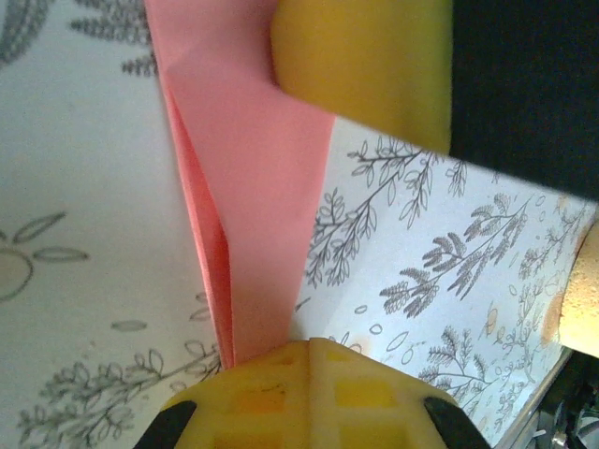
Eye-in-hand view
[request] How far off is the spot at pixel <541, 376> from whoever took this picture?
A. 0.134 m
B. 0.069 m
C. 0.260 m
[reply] C.
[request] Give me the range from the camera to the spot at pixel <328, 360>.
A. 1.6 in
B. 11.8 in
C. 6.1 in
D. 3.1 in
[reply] D.
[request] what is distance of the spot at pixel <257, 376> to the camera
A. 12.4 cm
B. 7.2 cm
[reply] B.
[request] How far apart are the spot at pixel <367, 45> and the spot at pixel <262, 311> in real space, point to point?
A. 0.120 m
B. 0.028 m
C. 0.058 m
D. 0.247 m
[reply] C.
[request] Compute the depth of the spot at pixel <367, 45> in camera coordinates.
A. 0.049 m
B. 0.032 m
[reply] A.
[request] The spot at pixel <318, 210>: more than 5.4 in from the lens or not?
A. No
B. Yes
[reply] A.
